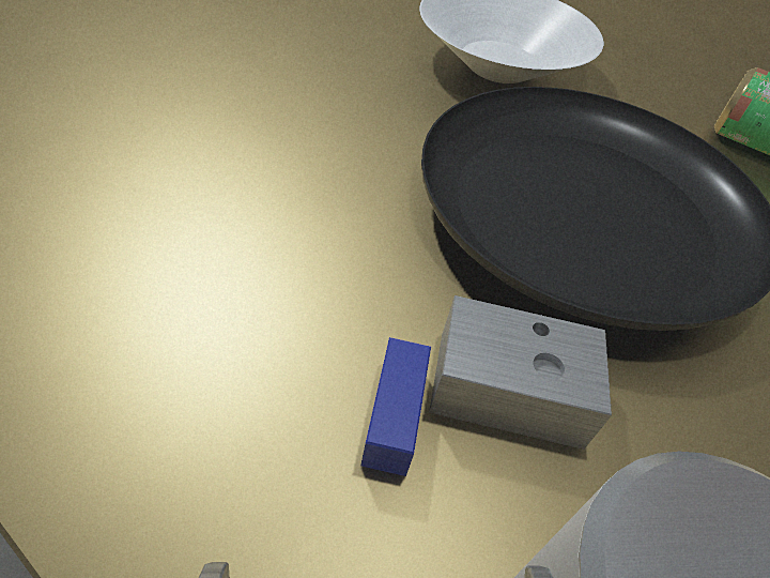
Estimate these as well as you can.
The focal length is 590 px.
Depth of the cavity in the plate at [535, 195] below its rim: 23 mm
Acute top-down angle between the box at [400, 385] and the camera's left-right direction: 80°
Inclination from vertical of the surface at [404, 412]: 90°
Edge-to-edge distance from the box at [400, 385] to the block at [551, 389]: 6 mm
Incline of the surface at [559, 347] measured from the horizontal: 0°
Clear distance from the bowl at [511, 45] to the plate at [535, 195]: 12 mm
